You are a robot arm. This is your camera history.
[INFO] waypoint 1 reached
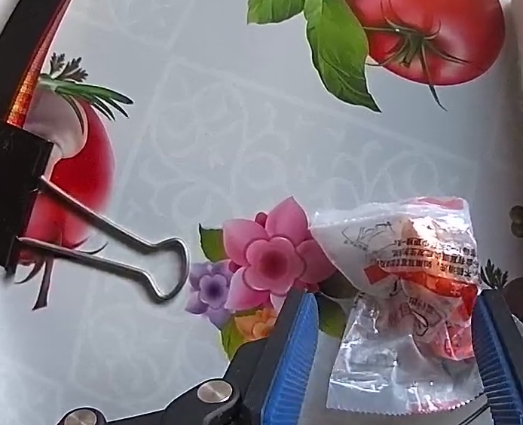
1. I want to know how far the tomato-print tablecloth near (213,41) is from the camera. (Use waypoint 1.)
6.4 in
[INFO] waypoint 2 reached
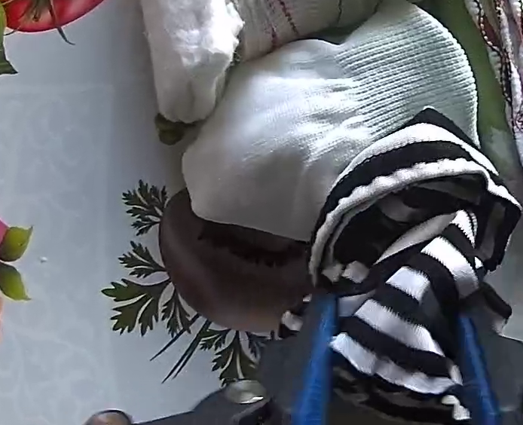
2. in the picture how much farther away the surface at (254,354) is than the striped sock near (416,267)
1.8 in
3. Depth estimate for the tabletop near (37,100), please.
6.0 in
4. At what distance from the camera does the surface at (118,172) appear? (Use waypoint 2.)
6.0 in
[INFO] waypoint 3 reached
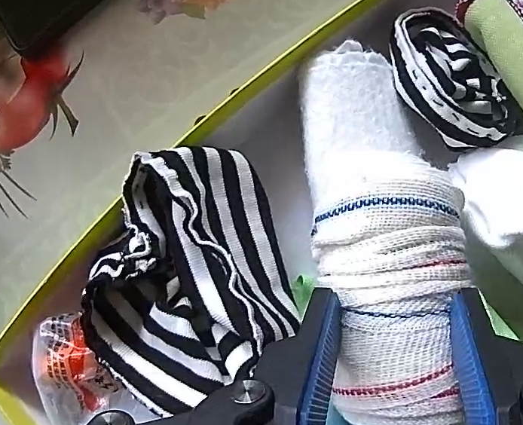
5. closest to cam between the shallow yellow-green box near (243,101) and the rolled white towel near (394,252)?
the rolled white towel
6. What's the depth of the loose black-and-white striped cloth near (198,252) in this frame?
5.4 in
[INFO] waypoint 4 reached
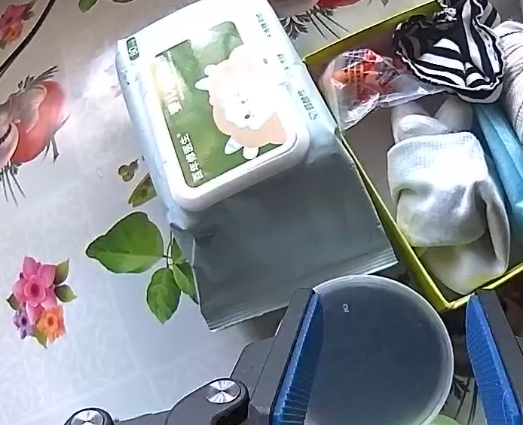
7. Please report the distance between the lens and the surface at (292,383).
3.5 in
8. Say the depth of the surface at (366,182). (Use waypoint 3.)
5.0 in
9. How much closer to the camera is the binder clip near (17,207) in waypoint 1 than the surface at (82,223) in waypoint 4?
4.7 in
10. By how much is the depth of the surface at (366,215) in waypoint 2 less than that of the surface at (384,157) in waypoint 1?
1.7 in
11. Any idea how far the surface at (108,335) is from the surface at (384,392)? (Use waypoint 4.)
6.4 in
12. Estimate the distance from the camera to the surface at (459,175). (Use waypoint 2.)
4.2 in
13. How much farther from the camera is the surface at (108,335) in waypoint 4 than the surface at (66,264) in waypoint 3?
4.2 in
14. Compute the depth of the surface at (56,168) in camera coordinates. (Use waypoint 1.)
6.3 in
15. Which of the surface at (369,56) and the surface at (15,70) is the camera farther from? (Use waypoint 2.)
the surface at (15,70)
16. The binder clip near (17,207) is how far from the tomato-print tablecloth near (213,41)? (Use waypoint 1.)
3.8 in
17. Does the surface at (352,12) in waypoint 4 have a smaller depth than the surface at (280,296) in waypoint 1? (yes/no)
no
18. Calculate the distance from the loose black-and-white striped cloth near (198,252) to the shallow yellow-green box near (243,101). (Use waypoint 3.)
2.2 in
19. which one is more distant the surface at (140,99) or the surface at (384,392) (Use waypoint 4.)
the surface at (140,99)
